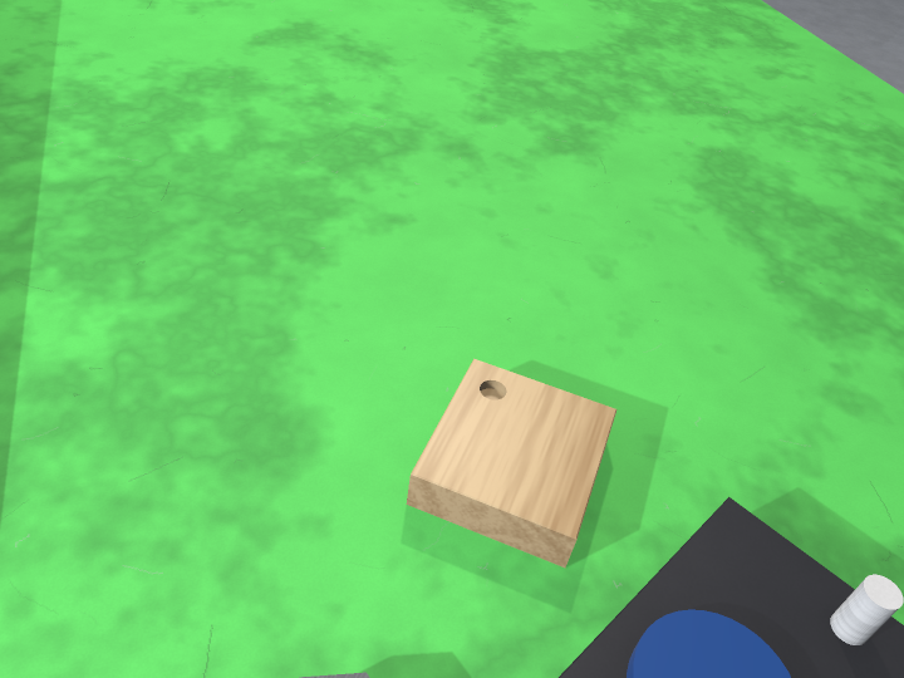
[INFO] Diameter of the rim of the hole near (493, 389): 11 mm
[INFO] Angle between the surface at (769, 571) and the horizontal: 0 deg
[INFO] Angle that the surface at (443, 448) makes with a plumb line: 90 deg
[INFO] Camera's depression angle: 42 deg
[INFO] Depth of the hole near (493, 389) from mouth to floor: 5 mm
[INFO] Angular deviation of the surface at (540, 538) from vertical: 0 deg
